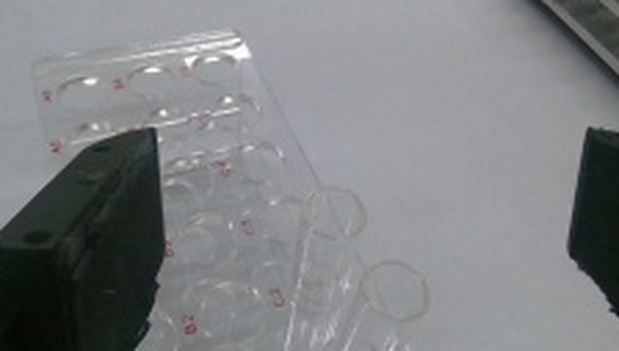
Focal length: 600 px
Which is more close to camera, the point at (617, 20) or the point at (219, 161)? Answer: the point at (219, 161)
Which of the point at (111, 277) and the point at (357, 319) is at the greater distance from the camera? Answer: the point at (357, 319)
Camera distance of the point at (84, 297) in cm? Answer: 6.7 centimetres
